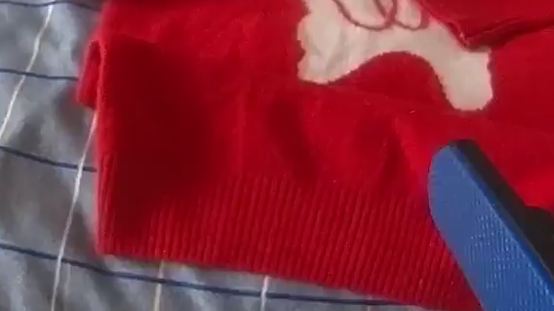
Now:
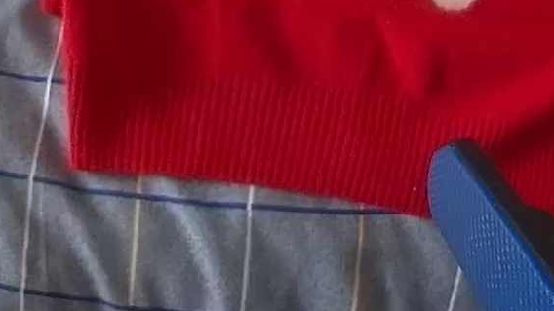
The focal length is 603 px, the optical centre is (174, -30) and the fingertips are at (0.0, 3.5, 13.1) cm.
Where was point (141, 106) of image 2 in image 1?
[166, 200]
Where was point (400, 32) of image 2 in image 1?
[416, 134]
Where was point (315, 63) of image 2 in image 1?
[334, 163]
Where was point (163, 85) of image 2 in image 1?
[188, 181]
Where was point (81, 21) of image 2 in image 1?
[113, 118]
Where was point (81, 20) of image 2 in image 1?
[113, 118]
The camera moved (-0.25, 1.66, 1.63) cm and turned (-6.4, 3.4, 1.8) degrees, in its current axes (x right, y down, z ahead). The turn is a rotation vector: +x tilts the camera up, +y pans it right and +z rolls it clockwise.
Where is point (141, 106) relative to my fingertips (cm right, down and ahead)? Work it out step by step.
In image 1: (166, 200)
Lens distortion: too large to triangulate
Depth ≈ 26.3 cm
Right of the camera = (x − centre x) × depth / focal length = (141 − 174) × 26.3 / 603 = -1.4 cm
Down from the camera = (y − centre y) × depth / focal length = (106 − (-30)) × 26.3 / 603 = 5.9 cm
Offset = (right, down, depth) − fingertips = (-1.4, 5.9, 26.3) − (0.0, 3.5, 13.1) = (-1.4, 2.4, 13.2) cm
Would closing now pinch that exact spot? no
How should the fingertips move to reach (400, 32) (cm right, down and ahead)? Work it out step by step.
In image 1: (416, 134)
Lens distortion: too large to triangulate
Depth ≈ 26.2 cm
Right of the camera ≈ 10.4 cm
Down from the camera ≈ 2.8 cm
Offset = (right, down, depth) − fingertips = (10.4, 2.8, 26.2) − (0.0, 3.5, 13.1) = (10.4, -0.7, 13.1) cm
Would closing now pinch that exact spot? no
